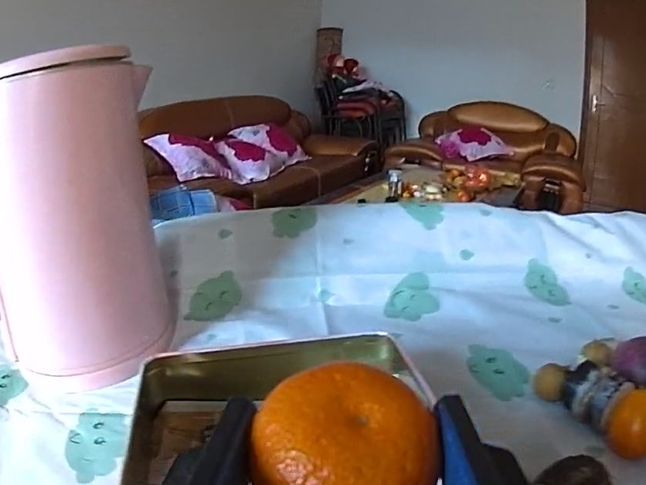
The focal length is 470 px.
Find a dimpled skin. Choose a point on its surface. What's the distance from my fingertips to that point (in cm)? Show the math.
Where the fingertips would meet: pixel (343, 411), depth ≈ 13.1 cm
Dimpled skin: pixel (342, 438), depth ≈ 9.6 cm
Ahead = object depth - fingertip depth = 9.6 - 13.1 = -3.5 cm
Right of the fingertips ≈ 0.0 cm
Down from the fingertips ≈ -0.3 cm
Distance = sqrt(ahead^2 + right^2 + down^2) = sqrt((-3.5)^2 + 0.0^2 + (-0.3)^2) = 3.5 cm
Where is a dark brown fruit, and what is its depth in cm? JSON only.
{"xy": [583, 480], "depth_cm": 19.4}
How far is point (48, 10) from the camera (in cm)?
185.3
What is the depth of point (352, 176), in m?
3.266
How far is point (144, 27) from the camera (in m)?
2.497
